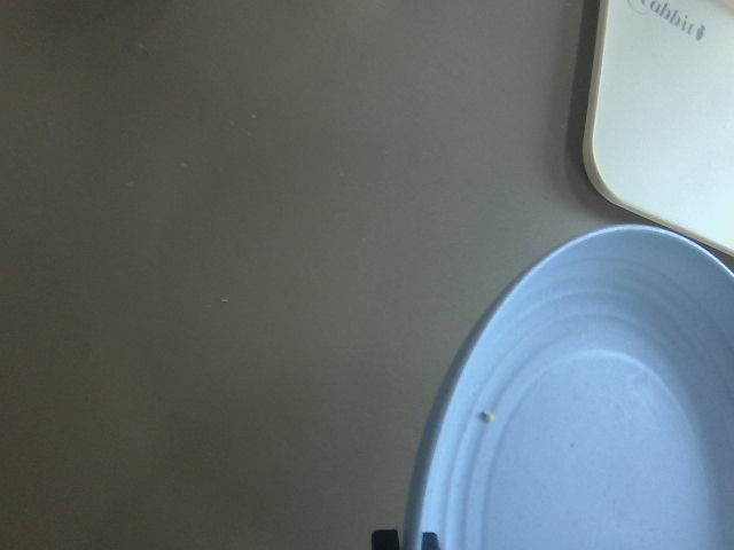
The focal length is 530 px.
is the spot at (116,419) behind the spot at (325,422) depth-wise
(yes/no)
no
